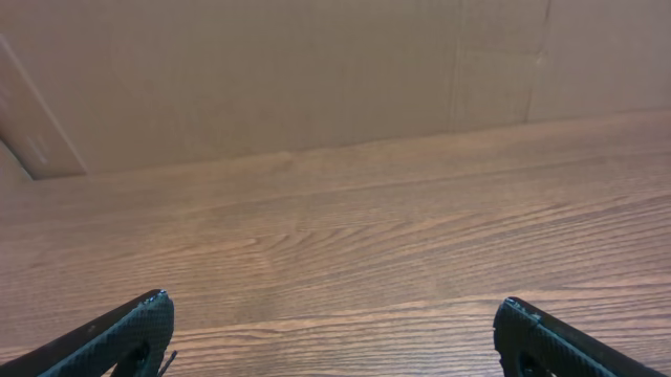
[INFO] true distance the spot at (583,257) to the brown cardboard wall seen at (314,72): 43 cm
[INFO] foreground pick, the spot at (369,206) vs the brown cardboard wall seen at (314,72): the spot at (369,206)
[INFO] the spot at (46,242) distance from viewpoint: 44 cm
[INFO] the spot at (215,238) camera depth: 41 cm
